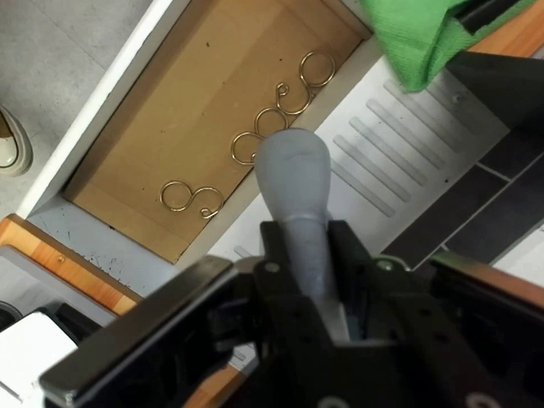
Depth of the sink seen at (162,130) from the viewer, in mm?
Around 437 millimeters.
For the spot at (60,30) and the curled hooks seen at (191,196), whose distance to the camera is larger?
It would be the spot at (60,30).
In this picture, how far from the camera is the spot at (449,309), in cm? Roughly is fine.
Close to 12 centimeters.
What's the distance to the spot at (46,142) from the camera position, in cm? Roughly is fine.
Its depth is about 95 centimeters.
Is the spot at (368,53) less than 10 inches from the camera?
no
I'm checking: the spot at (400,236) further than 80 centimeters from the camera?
no
